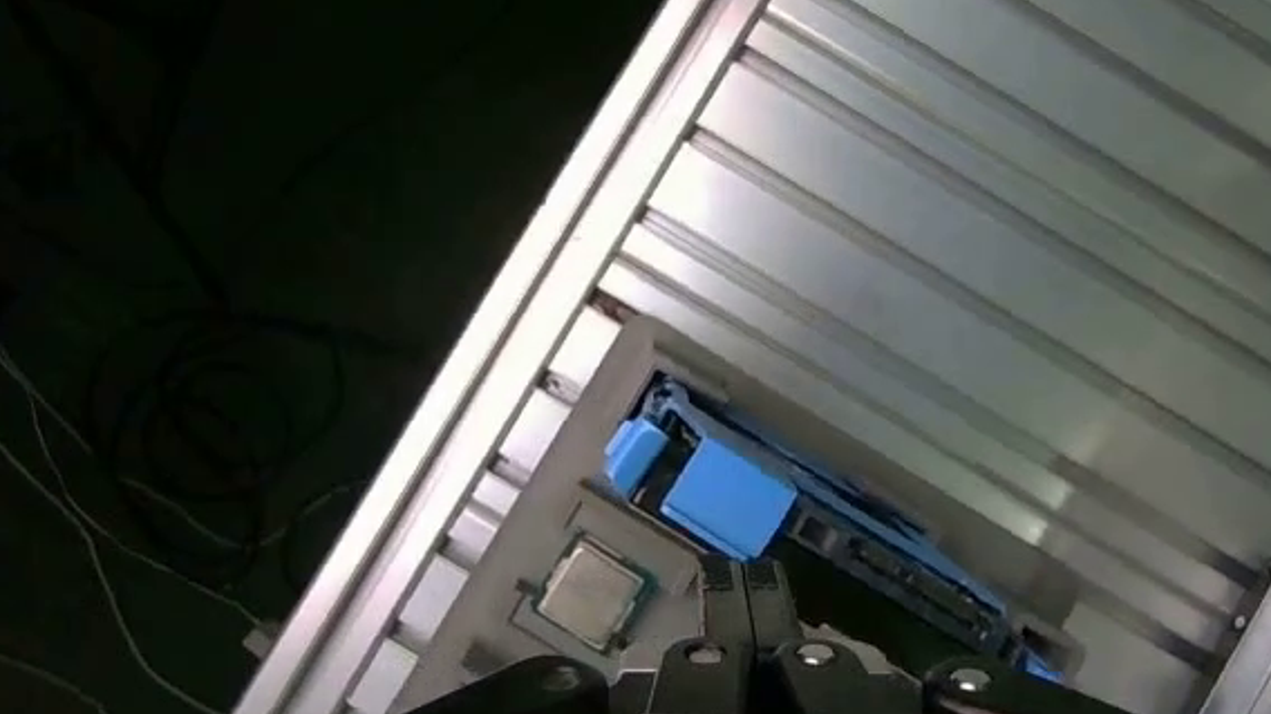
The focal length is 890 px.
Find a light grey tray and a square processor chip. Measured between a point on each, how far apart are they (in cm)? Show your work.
Light grey tray: at (560, 468), depth ~ 35.8 cm
Square processor chip: at (589, 589), depth ~ 34.4 cm
Offset in the image plane ~ 4.6 cm
Depth offset = 35.8 - 34.4 = 1.4 cm
Straight-line distance = sqrt(offset in the image plane**2 + depth offset**2) = sqrt(4.6**2 + 1.4**2) = 4.8 cm
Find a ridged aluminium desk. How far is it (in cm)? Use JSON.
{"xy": [1048, 153], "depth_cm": 37.6}
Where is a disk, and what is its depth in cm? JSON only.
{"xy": [723, 493], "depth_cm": 20.9}
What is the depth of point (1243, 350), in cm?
37.4
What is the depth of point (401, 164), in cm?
120.1
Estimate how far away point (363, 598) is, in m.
0.363
